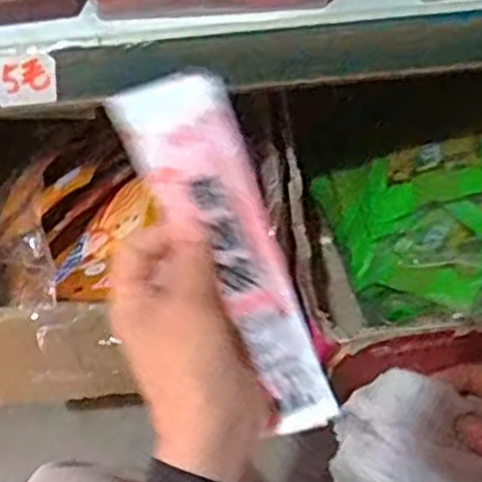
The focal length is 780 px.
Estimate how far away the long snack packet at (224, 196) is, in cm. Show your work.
Opposite edges: (155, 79), (327, 422)
Actual span ≈ 19.8 cm
Span in pixels = √((327 − 155)² + (422 − 79)²) = 384 px
Distance = focal length × actual span / span in pixels = 780 × 19.8 / 384 = 40.2 cm
